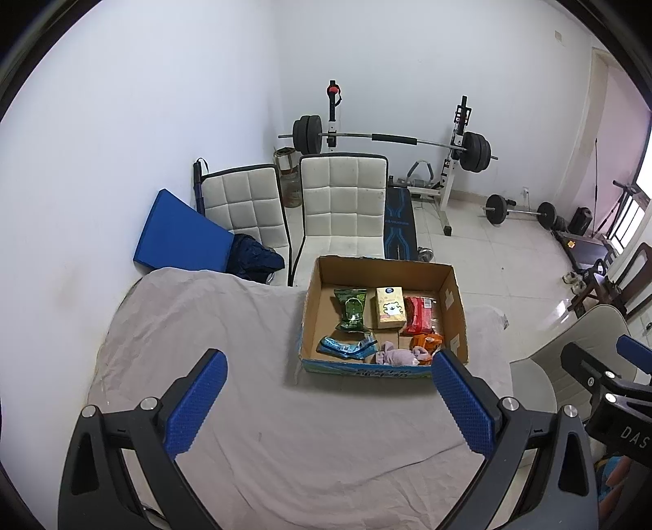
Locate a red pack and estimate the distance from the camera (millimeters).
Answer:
(419, 314), 556 millimeters

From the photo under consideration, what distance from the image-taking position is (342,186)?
42.19 inches

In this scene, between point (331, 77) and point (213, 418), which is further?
point (331, 77)

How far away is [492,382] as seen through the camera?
0.46 m

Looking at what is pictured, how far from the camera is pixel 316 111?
5.524ft

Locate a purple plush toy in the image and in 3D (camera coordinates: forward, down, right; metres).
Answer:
[397, 355], at (0.472, 0.166, 0.140)

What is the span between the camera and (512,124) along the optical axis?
4.556ft

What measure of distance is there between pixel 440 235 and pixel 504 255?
590 millimetres

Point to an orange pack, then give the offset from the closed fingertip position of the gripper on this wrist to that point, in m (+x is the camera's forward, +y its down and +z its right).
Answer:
[427, 341], offset (0.360, 0.110, 0.211)

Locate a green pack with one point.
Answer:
(351,309)

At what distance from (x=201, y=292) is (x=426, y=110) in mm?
1961

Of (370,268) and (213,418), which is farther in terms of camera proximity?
(370,268)

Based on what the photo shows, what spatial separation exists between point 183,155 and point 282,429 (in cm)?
104.1

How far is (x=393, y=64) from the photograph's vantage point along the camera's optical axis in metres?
1.30

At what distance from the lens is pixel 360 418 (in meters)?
0.44

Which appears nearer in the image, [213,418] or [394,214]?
[213,418]

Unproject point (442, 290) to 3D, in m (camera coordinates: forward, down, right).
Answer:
(0.601, 0.044, 0.296)

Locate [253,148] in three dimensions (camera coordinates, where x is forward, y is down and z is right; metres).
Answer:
(1.437, -0.827, -0.498)

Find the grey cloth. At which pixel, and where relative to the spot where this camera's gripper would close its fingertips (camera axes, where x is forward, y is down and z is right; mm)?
(245,408), offset (324, 254, -180)

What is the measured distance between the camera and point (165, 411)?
63 millimetres

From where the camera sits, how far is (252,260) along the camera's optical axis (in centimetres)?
105.9

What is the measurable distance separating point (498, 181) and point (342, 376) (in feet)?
7.74

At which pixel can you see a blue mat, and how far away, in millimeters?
[179, 232], 819 millimeters
